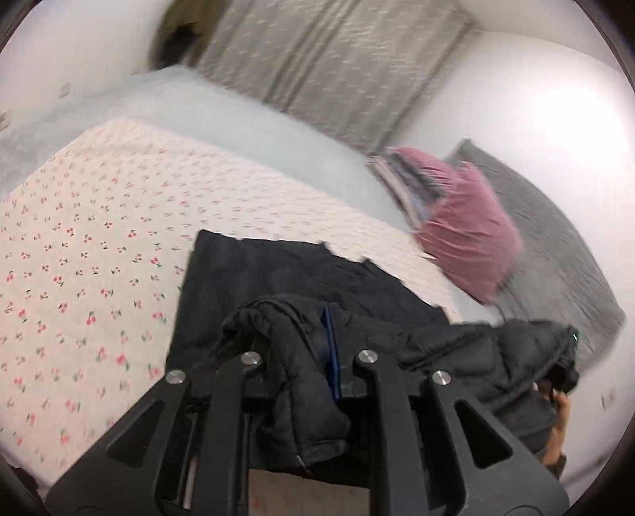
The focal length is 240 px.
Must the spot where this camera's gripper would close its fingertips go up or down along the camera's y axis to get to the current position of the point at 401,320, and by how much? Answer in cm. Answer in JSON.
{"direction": "down", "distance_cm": 8.8}

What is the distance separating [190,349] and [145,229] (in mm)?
195

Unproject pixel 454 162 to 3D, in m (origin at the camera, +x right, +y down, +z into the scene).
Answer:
(1.153, -0.712, 1.570)

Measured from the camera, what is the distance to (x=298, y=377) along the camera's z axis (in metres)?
0.075

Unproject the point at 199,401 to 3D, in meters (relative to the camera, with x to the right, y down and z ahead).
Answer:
(-0.035, 0.048, 0.062)

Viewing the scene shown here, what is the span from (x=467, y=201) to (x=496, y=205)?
0.485ft

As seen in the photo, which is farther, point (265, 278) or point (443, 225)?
point (443, 225)

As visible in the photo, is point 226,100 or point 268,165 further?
point 226,100

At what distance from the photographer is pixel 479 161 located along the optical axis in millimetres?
1388

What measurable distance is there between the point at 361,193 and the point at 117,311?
2.994 ft

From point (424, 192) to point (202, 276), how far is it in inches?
41.38

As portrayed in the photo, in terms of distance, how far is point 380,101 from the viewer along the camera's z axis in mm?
2055

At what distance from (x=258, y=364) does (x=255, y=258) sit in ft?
0.875

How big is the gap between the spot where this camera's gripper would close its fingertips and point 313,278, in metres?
0.246

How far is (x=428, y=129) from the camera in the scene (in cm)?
198.0

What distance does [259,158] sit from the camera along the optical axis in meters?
0.674

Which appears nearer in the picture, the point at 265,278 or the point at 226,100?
the point at 265,278

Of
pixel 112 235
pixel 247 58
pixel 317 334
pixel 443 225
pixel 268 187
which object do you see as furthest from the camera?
pixel 247 58

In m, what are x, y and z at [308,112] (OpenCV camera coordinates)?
(0.007, -1.377, 2.095)

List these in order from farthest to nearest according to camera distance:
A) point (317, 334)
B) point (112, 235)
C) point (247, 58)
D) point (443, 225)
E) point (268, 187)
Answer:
point (247, 58) > point (443, 225) > point (268, 187) > point (112, 235) > point (317, 334)

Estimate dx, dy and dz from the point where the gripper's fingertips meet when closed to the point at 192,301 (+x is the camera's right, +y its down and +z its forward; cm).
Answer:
(-12.7, 1.8, 11.4)

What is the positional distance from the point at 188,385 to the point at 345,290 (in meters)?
0.349

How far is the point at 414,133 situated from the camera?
214.8 cm

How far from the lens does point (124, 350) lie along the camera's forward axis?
0.181m

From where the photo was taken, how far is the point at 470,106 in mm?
1567

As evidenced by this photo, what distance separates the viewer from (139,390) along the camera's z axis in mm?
165

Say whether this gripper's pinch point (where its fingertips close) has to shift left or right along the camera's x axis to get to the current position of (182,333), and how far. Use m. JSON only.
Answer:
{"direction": "left", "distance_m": 0.128}
